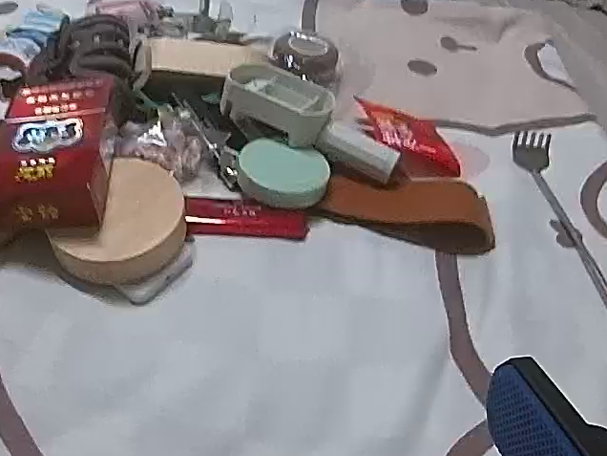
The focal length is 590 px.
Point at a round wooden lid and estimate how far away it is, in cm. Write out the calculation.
Pixel: (142, 235)
Endpoints: (82, 279), (173, 176)
Size in the image = √((173 - 82)² + (279 - 176)²) = 137 px
Real size ≈ 6.5 cm
Distance = focal length · real size / size in the image = 590 · 6.5 / 137 = 28.0 cm
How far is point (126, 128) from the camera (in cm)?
33.7
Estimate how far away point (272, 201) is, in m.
0.299
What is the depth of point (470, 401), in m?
0.216
